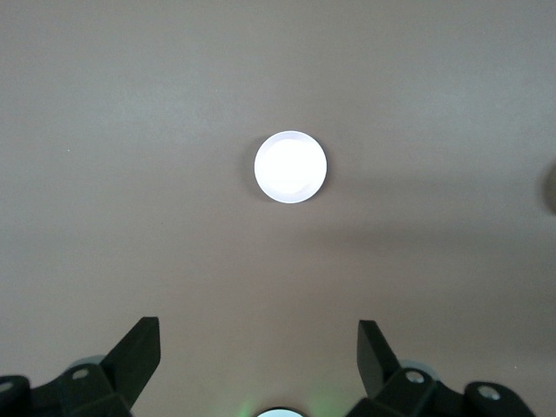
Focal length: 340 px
Test: the white bowl width greater than 0.06 meters? Write 1 for yes and 0 for no.
=> 1
